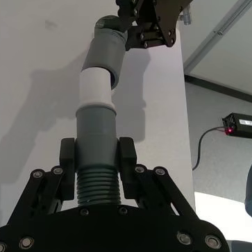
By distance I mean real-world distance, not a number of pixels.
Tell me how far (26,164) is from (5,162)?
0.068 feet

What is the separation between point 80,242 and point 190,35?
53.83 inches

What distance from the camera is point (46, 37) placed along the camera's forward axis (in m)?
0.373

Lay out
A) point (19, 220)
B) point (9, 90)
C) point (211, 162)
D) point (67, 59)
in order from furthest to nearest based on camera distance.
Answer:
point (211, 162) > point (67, 59) > point (9, 90) > point (19, 220)

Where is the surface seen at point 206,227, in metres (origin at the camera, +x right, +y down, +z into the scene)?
(0.034, 0.043, 0.123)

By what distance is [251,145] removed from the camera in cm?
160.6

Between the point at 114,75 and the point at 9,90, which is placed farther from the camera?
the point at 9,90

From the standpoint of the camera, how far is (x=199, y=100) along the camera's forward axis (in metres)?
1.605

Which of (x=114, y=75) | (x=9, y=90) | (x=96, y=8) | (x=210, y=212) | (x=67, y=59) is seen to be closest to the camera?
(x=114, y=75)

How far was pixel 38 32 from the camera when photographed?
1.209 ft

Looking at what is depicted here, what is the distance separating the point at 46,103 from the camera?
0.314 meters

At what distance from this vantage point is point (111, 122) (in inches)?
7.07

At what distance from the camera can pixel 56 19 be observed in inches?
15.75

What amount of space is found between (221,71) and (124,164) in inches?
58.41

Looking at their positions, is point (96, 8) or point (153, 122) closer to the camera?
point (153, 122)

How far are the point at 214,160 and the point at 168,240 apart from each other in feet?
4.433

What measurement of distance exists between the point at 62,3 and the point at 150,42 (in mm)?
219

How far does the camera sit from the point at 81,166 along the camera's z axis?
0.540 feet

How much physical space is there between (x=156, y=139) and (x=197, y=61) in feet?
4.034

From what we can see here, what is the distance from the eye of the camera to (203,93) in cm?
165.8

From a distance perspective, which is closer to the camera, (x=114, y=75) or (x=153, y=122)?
(x=114, y=75)

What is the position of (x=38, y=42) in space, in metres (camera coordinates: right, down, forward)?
(-0.120, -0.115, 0.360)

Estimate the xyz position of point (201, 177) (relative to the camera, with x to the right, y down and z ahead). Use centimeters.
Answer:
(33.6, 23.4, 129.5)
